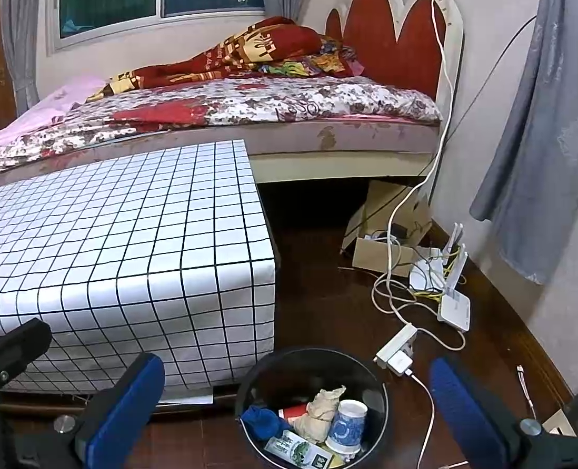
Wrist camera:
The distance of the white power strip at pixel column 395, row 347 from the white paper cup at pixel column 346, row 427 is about 31.8 cm.
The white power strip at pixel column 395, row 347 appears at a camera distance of 73.7 cm.
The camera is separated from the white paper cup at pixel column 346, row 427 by 47.0 cm.
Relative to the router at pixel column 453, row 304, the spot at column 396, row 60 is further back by 33.0 cm.
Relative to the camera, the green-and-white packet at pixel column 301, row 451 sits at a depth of 47.2 cm.
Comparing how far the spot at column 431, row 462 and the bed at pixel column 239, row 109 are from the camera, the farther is the bed at pixel column 239, row 109.
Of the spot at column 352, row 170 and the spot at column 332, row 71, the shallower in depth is the spot at column 352, row 170.
